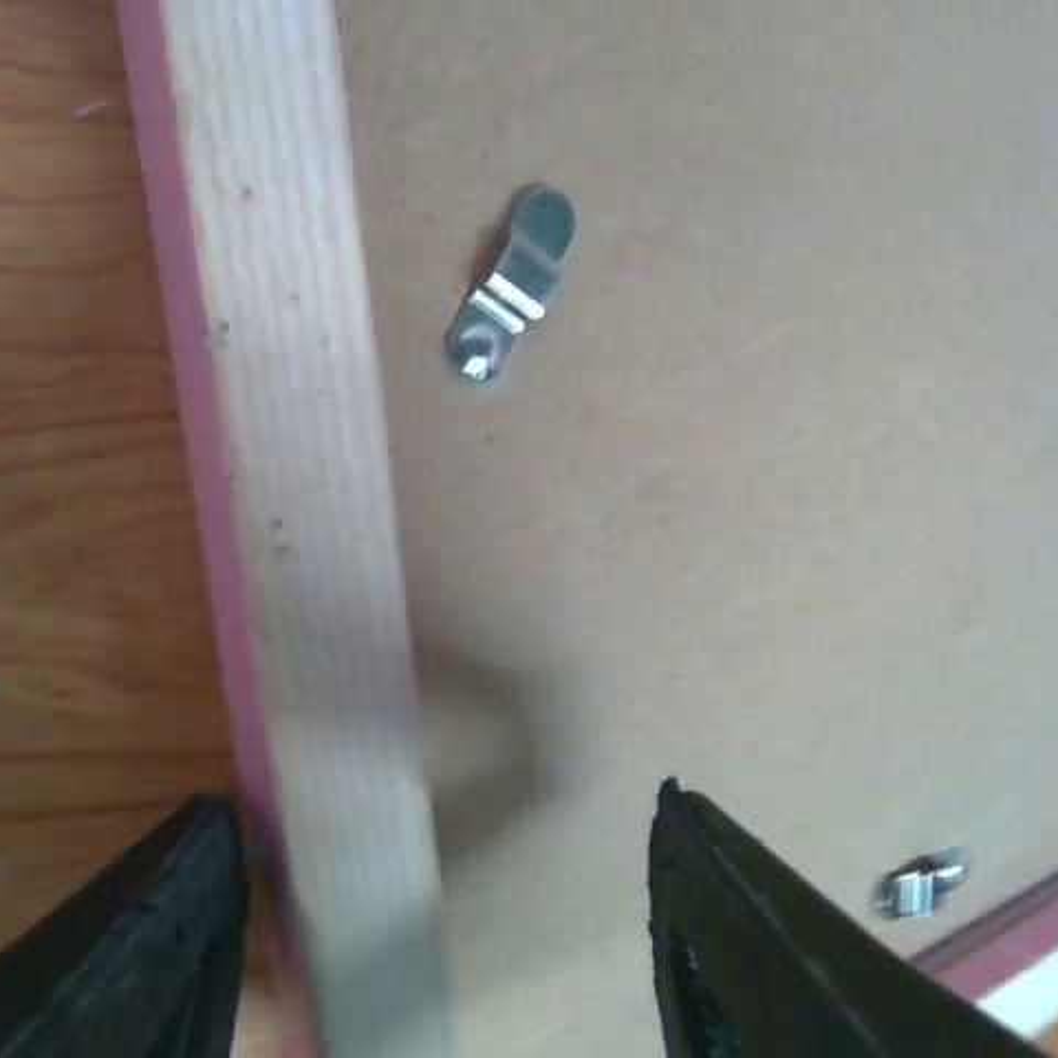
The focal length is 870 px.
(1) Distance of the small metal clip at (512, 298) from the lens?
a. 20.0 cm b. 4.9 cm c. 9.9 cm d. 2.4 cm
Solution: c.
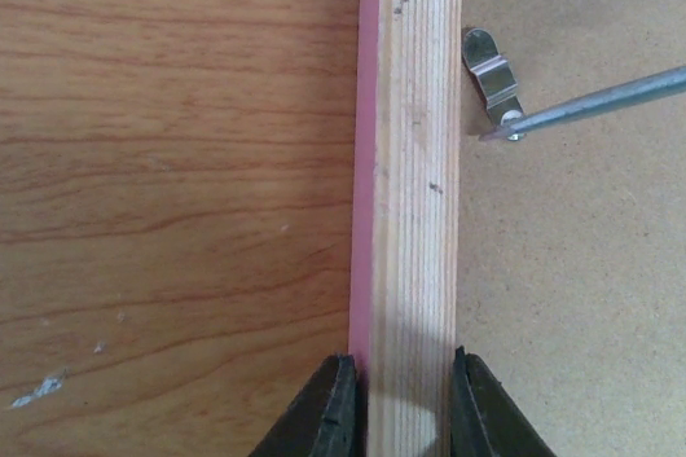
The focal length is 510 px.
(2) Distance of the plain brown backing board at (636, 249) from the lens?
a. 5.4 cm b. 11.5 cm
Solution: b.
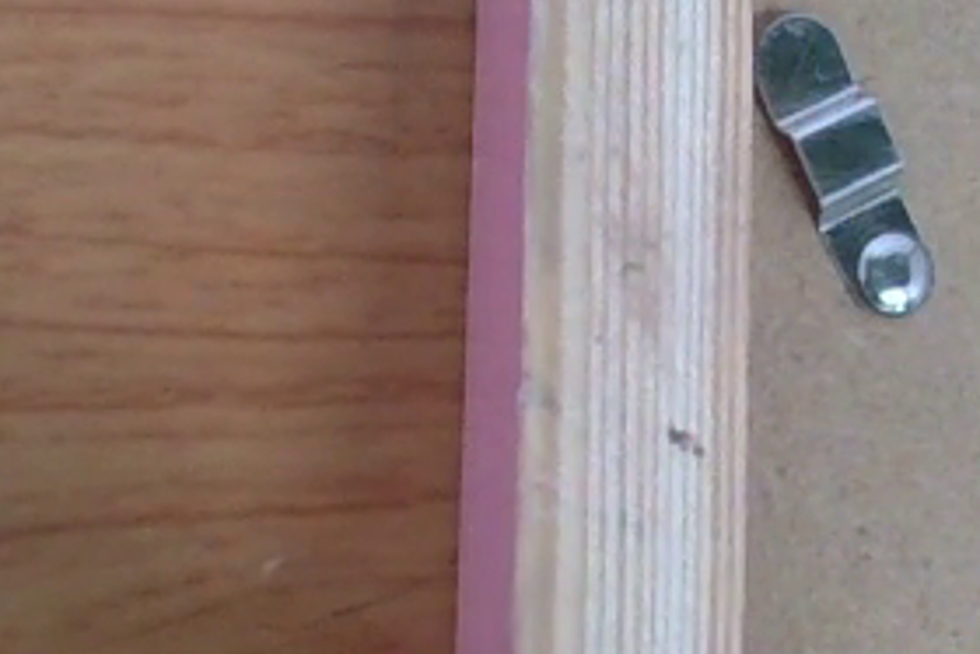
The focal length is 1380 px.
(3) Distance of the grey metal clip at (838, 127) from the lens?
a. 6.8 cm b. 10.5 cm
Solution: b.
